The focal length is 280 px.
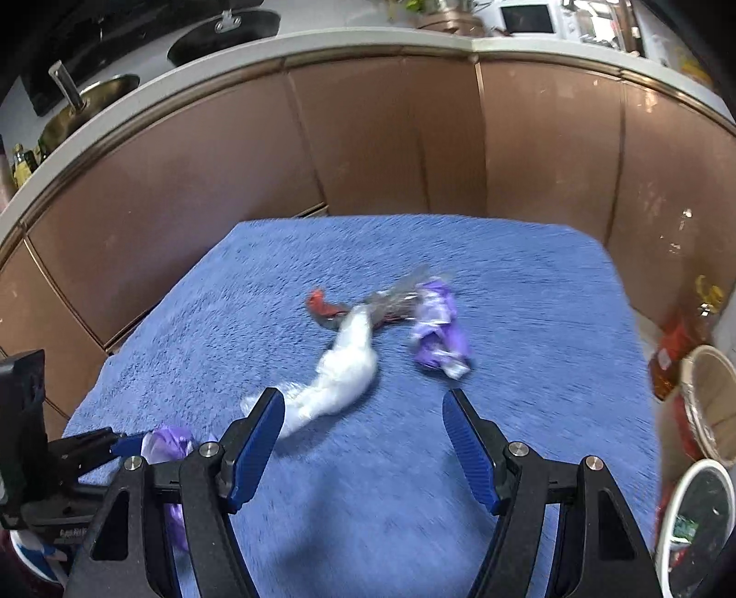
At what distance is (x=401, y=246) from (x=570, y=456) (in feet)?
0.836

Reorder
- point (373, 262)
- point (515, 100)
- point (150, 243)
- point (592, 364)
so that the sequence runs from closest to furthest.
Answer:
point (592, 364) < point (373, 262) < point (150, 243) < point (515, 100)

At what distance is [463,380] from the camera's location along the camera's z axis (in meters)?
0.177

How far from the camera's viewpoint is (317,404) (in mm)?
166

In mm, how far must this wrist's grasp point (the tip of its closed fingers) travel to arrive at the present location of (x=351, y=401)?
59

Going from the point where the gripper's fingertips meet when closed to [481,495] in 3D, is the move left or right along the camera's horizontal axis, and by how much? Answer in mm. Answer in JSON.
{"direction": "right", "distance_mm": 33}

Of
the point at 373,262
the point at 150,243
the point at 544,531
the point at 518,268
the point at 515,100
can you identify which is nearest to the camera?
the point at 544,531

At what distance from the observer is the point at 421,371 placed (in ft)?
0.622

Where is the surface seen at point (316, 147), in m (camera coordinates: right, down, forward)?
(-0.093, -0.343, 0.484)

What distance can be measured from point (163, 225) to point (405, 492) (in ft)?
1.726

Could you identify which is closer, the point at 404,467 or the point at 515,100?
the point at 404,467

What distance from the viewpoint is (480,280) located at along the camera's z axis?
0.237 m

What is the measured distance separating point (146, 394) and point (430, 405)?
11.09 inches

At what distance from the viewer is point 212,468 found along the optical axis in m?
0.063

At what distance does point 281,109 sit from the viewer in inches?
15.75

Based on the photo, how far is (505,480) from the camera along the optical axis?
0.206ft

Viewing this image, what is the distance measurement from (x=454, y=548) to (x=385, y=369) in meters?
0.128

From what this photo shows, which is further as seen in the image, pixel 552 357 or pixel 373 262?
pixel 373 262

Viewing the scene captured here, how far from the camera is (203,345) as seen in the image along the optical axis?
0.862ft

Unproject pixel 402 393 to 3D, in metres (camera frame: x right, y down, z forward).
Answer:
(0.026, 0.048, 0.181)

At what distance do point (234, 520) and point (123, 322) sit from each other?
1.625 feet

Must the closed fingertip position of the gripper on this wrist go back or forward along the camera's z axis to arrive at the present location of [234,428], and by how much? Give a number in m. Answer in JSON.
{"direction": "back", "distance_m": 0.046}

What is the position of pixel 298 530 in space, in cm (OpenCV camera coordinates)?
(-3.8, 12.2, 12.8)

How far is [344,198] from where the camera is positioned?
585 mm

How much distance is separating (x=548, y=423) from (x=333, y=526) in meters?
0.141

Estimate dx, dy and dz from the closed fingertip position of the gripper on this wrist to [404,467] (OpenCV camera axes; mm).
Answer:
(23, 48, 17)

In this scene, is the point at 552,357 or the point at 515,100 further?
the point at 515,100
